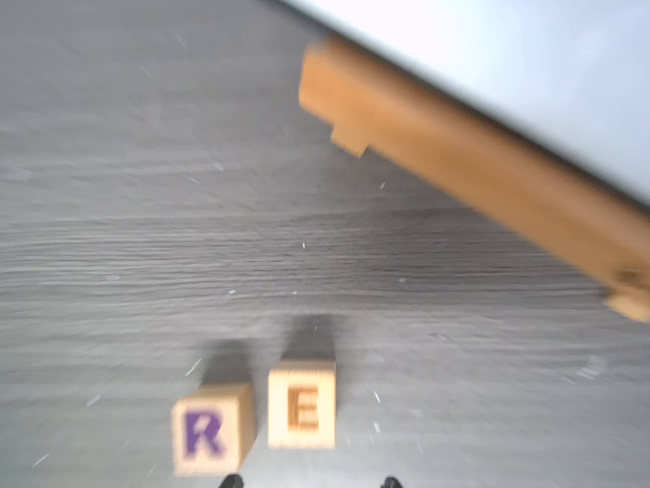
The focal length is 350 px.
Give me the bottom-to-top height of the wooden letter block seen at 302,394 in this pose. about 3.0 cm
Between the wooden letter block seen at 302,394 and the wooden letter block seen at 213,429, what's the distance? about 4.3 cm
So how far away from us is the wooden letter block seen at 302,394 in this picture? about 16.0 cm
